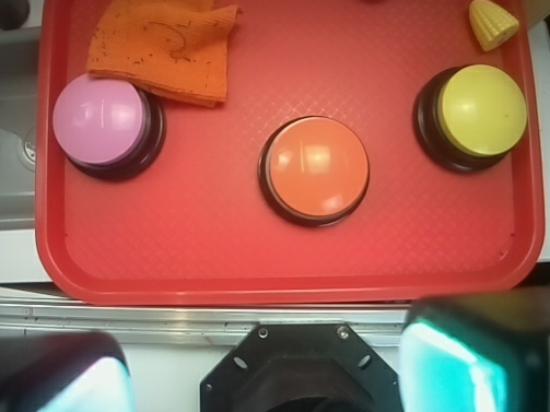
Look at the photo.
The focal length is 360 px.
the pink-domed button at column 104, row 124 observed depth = 263mm.
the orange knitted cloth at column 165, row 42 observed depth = 278mm.
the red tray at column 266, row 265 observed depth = 291mm.
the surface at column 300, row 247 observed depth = 292mm.
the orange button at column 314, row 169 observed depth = 271mm.
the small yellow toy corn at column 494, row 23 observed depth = 284mm.
